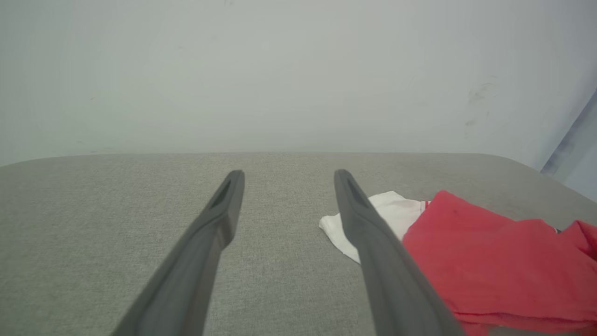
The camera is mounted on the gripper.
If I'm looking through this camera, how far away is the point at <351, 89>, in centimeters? Roughly 60.0 centimeters.
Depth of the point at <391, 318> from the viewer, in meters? Roughly 0.054 meters.
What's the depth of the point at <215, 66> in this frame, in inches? Roughly 20.3 inches.
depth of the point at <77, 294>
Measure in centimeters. Roughly 17.5 centimeters.
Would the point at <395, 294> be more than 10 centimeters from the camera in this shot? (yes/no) No.
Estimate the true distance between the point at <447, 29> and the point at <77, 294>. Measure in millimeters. Roughly 822 millimeters.
